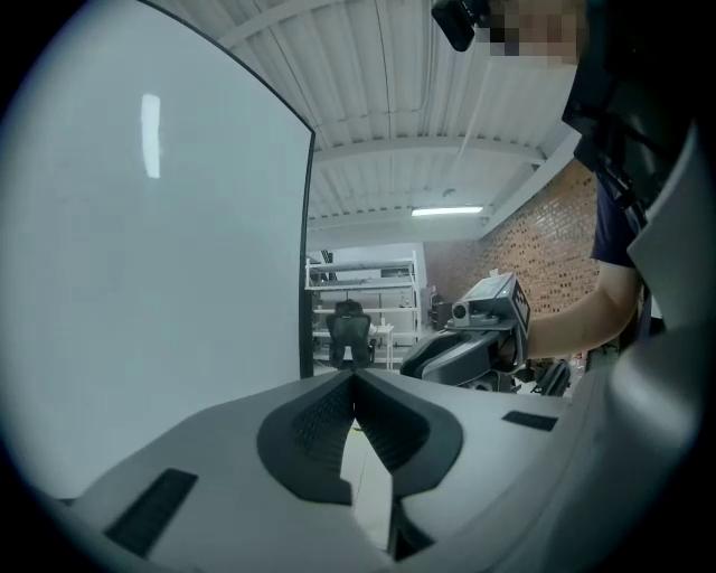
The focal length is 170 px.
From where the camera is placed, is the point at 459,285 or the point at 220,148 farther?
the point at 459,285

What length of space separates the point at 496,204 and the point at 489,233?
629 mm

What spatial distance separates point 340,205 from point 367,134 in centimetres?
153.9

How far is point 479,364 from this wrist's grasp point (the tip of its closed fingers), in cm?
11.6

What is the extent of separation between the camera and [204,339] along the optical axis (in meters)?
0.201

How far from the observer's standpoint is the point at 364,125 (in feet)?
4.670

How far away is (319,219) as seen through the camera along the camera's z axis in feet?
11.252

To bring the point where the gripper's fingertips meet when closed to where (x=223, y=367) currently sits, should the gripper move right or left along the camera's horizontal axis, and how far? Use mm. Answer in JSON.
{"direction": "left", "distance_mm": 218}

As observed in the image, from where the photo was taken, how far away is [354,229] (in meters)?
3.684

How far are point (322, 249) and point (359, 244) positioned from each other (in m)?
0.881

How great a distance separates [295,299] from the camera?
391 mm

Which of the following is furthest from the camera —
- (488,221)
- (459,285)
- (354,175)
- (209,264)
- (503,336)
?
(459,285)

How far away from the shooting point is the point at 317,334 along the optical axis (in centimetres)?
292.2

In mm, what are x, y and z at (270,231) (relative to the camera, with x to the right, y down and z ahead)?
(-177, -107, 338)

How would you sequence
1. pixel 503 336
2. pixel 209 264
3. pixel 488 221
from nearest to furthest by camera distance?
pixel 503 336 < pixel 209 264 < pixel 488 221

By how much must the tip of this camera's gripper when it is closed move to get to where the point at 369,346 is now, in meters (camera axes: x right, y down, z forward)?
(0.210, 0.762, 1.894)

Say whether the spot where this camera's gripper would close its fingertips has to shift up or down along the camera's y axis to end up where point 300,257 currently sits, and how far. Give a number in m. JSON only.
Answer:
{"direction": "up", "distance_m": 0.111}

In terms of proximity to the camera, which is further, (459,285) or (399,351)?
(459,285)

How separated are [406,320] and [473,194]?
3.016m

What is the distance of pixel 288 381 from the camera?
33.5cm

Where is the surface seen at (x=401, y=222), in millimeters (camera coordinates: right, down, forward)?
(1059, -1265, 3476)

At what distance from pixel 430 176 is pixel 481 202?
144.4cm

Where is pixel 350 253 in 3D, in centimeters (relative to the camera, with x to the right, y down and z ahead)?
(-4.6, -91.1, 563.2)

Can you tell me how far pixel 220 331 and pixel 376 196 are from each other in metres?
3.006

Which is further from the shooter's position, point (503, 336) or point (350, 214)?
point (350, 214)

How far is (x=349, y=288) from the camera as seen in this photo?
309.9 cm

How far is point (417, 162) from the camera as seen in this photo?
1.927m
